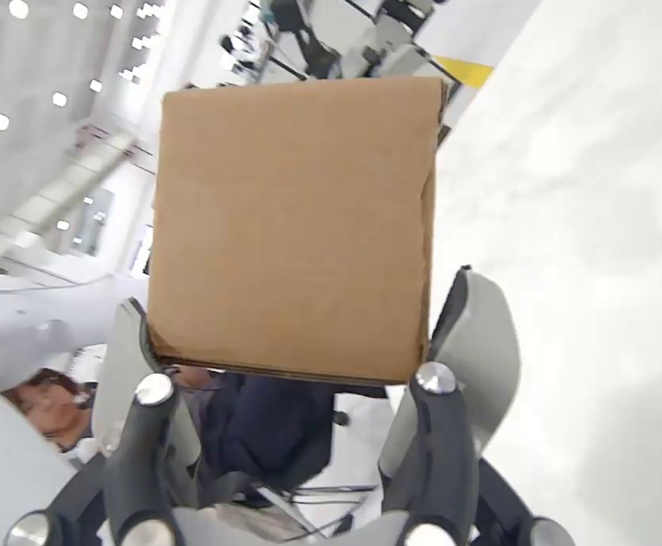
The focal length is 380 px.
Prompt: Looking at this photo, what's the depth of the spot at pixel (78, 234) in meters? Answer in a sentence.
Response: That's 5.754 m.

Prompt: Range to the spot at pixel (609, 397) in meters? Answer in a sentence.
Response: The camera is 0.277 m from the spot at pixel (609, 397).

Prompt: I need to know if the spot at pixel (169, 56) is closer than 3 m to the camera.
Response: No

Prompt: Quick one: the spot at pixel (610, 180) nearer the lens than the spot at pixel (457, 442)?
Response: No

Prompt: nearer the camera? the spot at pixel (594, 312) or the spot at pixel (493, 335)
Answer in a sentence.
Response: The spot at pixel (493, 335) is the nearer one.

